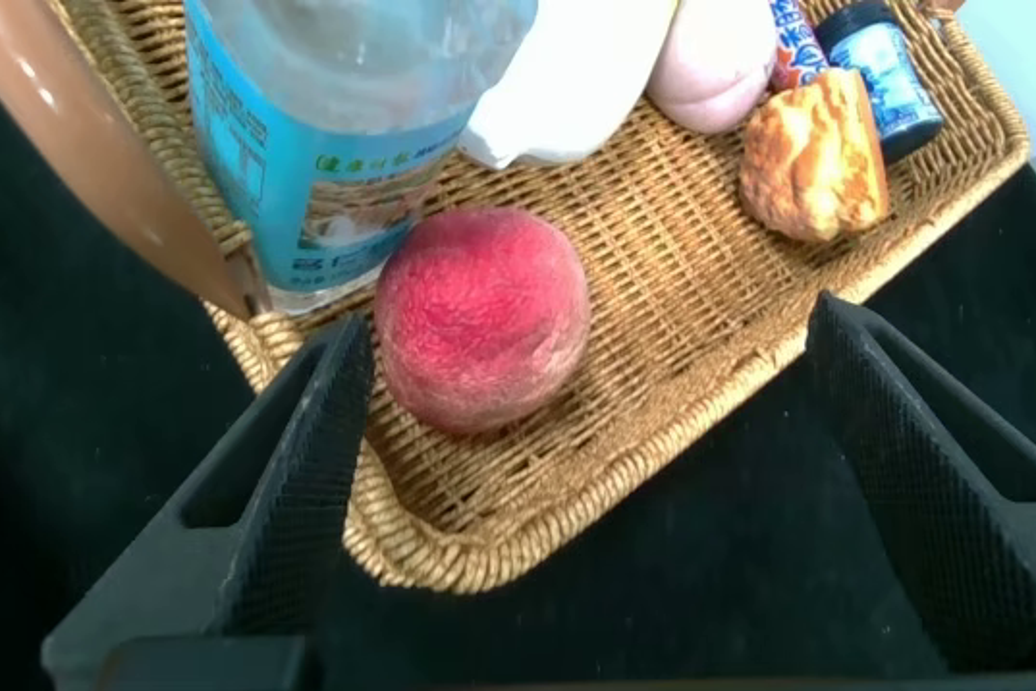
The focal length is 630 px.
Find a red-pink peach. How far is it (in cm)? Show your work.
Position in the image: (485, 315)
Edge pixels: (455, 210), (508, 421)
Size in the image = sqrt((508 - 455)^2 + (421 - 210)^2) = 218 px
Real size: about 6.6 cm
Distance from the camera = focal length * real size / size in the image = 630 * 6.6 / 218 = 19.1 cm
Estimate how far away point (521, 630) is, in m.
0.213
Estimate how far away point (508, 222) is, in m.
0.190
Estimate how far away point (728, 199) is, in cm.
31.4
